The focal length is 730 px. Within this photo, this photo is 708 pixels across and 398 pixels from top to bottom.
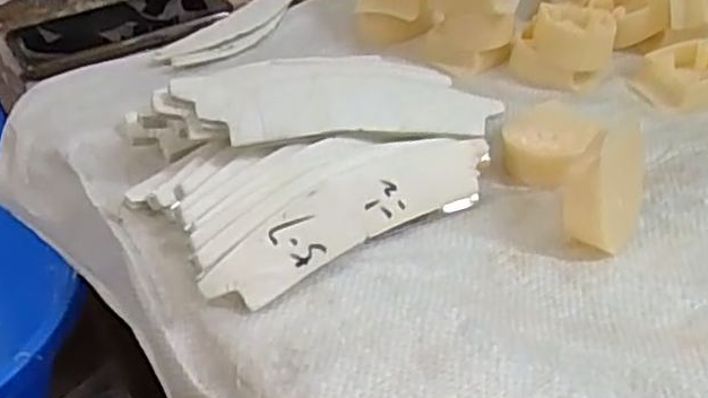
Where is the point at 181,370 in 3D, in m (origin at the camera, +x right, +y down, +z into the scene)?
(-0.078, 0.078, 0.334)

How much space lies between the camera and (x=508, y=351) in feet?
1.022

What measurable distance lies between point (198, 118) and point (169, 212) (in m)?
0.051

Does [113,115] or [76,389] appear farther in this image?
[76,389]

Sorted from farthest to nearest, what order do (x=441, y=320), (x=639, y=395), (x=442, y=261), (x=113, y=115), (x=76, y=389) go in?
1. (x=76, y=389)
2. (x=113, y=115)
3. (x=442, y=261)
4. (x=441, y=320)
5. (x=639, y=395)

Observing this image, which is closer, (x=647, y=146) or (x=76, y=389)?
(x=647, y=146)

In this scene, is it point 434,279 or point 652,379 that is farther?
point 434,279

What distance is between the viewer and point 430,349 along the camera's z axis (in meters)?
0.313

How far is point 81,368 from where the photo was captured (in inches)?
44.13

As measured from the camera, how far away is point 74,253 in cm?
44.7

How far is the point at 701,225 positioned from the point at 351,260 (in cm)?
17.6

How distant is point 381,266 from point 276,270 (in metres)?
0.052

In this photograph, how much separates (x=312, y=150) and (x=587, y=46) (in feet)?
0.709

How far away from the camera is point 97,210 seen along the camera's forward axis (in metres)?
0.405

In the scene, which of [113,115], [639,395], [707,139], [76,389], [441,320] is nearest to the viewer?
[639,395]

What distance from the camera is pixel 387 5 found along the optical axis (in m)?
0.536

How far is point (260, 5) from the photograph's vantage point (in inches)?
23.28

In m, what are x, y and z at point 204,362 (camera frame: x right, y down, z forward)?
(-0.068, 0.074, 0.333)

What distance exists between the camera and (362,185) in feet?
1.164

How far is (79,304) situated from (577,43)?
80.0cm

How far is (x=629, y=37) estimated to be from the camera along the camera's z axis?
50.9 centimetres

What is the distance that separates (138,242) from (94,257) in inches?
2.17

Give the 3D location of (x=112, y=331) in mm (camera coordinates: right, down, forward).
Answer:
(-343, 189, 1041)
